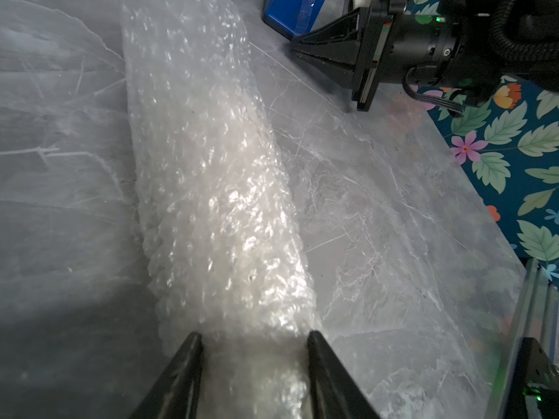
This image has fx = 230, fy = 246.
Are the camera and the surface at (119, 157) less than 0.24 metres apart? yes
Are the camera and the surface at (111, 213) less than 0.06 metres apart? no
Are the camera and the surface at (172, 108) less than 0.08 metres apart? no
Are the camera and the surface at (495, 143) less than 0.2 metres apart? no
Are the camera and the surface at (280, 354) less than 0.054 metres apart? no
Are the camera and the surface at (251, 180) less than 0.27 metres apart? yes
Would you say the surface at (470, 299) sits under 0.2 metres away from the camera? no
